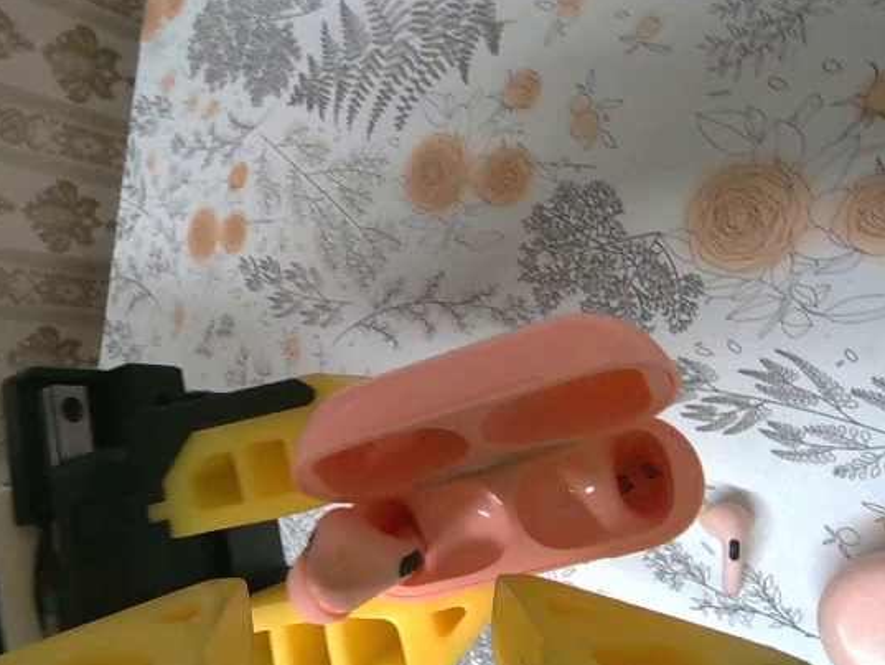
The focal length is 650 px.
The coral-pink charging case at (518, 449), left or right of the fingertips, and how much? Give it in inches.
Right by 0.9 inches
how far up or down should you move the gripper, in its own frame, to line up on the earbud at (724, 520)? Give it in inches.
Down by 3.0 inches
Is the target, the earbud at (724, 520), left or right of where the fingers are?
Right
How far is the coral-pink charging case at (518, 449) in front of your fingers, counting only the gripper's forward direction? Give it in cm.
1.7 centimeters
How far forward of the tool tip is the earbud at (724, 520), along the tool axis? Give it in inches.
4.4 inches
